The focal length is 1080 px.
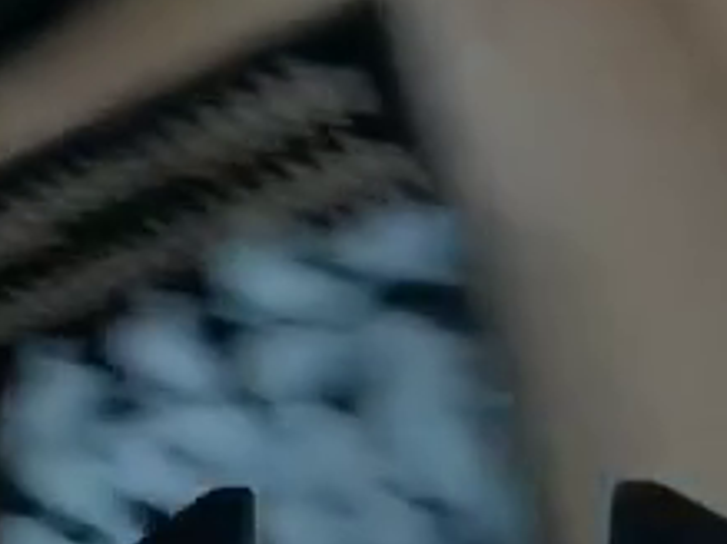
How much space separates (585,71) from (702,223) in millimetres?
45

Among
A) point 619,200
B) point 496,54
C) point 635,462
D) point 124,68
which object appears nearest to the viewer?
point 635,462

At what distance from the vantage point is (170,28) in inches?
11.66

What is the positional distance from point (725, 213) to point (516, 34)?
0.066 metres

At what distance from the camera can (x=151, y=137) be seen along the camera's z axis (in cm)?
22.7

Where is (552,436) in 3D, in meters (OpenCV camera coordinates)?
(0.036, 0.032, 0.207)

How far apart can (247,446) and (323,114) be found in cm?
7.1

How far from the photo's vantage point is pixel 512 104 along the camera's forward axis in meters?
0.240

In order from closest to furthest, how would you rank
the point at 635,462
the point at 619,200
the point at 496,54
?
the point at 635,462 → the point at 619,200 → the point at 496,54

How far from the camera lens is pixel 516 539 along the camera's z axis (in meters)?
0.202

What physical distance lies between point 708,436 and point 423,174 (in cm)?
8.2

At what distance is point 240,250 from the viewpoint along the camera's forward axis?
0.245m

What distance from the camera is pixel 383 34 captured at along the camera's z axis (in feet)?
0.699

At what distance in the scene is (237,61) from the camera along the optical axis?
21.9 cm

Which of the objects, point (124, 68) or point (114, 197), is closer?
point (114, 197)

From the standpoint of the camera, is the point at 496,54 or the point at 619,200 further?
the point at 496,54

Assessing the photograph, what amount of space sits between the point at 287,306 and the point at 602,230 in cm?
6.9

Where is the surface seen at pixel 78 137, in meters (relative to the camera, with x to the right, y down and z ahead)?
(-0.060, -0.028, 0.227)

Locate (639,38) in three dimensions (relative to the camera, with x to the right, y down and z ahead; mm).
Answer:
(58, -49, 233)

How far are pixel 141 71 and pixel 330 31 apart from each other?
97mm

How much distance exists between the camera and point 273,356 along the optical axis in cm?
23.3

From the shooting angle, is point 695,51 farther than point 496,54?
No

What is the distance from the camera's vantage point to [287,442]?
0.225 metres
